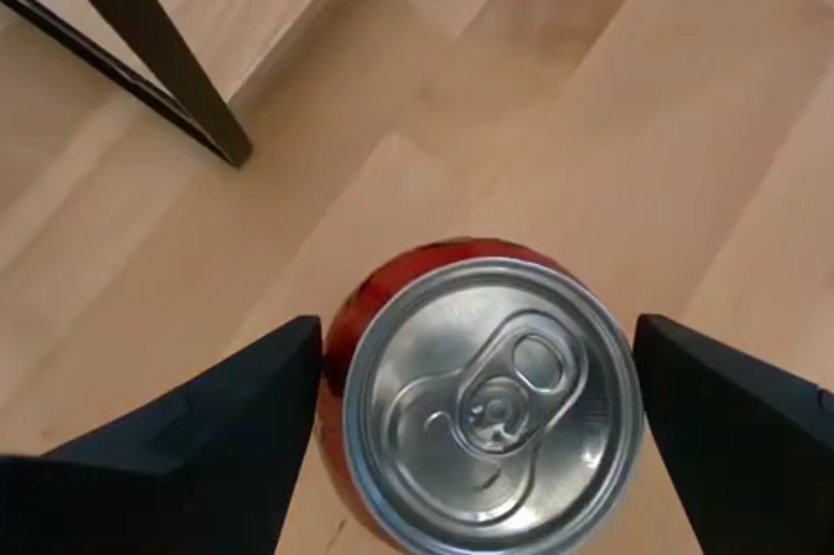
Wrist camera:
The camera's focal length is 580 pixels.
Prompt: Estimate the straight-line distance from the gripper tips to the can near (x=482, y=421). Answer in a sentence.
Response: The distance from the fingertips to the can near (x=482, y=421) is 0.6 in.

